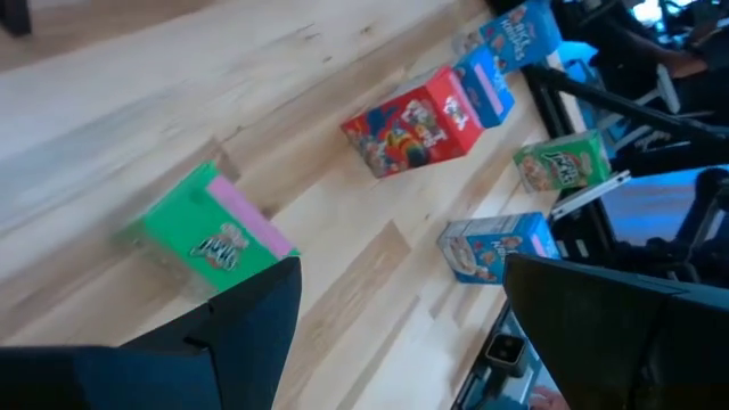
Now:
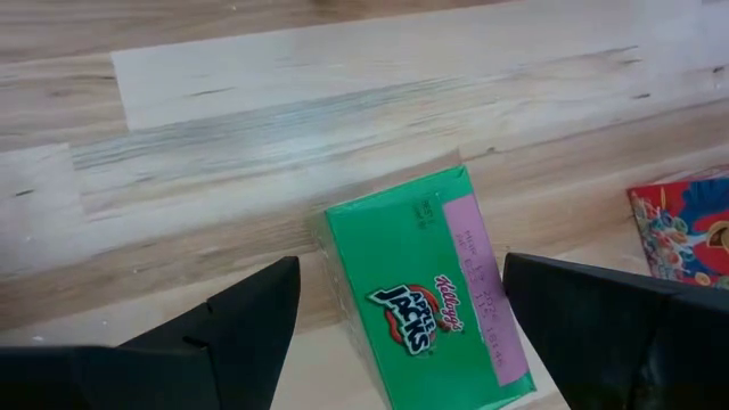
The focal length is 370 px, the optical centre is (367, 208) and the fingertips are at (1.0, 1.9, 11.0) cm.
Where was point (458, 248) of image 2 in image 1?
[226, 207]
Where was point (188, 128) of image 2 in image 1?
out of view
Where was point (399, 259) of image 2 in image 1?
[196, 226]
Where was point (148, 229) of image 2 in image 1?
out of view
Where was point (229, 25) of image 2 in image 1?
out of view
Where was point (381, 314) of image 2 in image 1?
[203, 260]
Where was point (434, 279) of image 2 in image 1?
[221, 227]
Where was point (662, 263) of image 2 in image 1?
[375, 166]
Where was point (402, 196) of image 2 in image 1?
[183, 188]
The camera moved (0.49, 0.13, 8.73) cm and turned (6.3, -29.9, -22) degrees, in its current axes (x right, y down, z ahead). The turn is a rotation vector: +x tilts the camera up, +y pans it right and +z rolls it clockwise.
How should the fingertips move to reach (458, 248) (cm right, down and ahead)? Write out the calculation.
Same point in image 1: (226, 207)
Lens distortion: small
With the camera's turn undone = (226, 207) rotated by (-6.3, 29.9, 22) degrees = (424, 233)
Disparity in x = 424 − 458 = -34 px
Pixels from centre = 424 − 367 = 57 px
Depth = (focal length × move right − pixels from centre × move ahead) / disparity = (370 × 0.49 − 57 × 8.73) / (-34) = (181.3 − 497.61) / (-34) = -316.31 / (-34) = 9.3 cm
Right of the camera = (x − centre x) × depth / focal length = (458 − 367) × 9.3 / 370 = 2.3 cm
Down from the camera = (y − centre y) × depth / focal length = (248 − 208) × 9.3 / 370 = 1.0 cm
From the fingertips = (right, down, depth) − fingertips = (2.3, 1.0, 9.3) − (1.0, 1.9, 11.0) = (1.3, -0.9, -1.7) cm
Between the fingers? maybe
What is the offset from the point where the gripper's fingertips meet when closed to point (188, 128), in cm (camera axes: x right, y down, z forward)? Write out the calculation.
Same point in image 1: out of view, so can't triangulate
Depth by eye ≈ 20.3 cm
Right of the camera = (x − centre x) × depth / focal length = (188 − 367) × 20.3 / 370 = -9.8 cm
Down from the camera = (y − centre y) × depth / focal length = (128 − 208) × 20.3 / 370 = -4.4 cm
From the fingertips = (right, down, depth) − fingertips = (-9.8, -4.4, 20.3) − (1.0, 1.9, 11.0) = (-10.8, -6.3, 9.3) cm
Between the fingers? no
